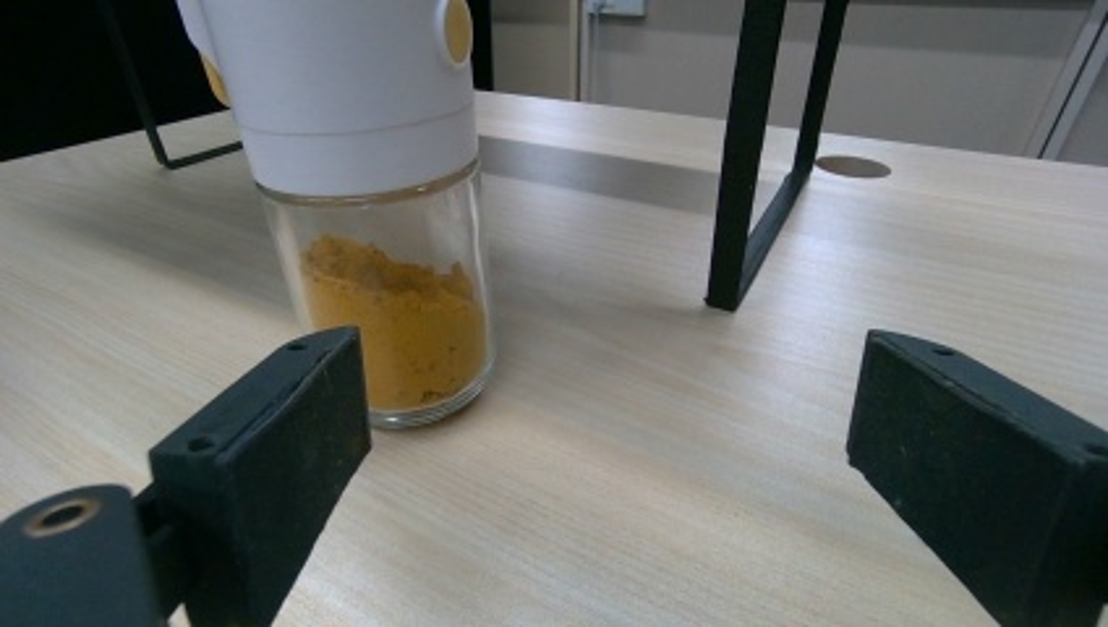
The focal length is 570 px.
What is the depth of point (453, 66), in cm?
15.4
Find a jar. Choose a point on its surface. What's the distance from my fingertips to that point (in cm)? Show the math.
Where the fingertips would meet: at (598, 357), depth ≈ 11.2 cm
Jar: at (382, 252), depth ≈ 16.5 cm
Forward = object depth - fingertip depth = 16.5 - 11.2 = 5.3 cm
Right of the fingertips ≈ -5.9 cm
Down from the fingertips ≈ -2.7 cm
Distance = √(forward² + right² + down²) = √(5.3² + (-5.9)² + (-2.7)²) = 8.4 cm
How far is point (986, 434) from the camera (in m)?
0.070
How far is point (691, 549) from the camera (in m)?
0.160
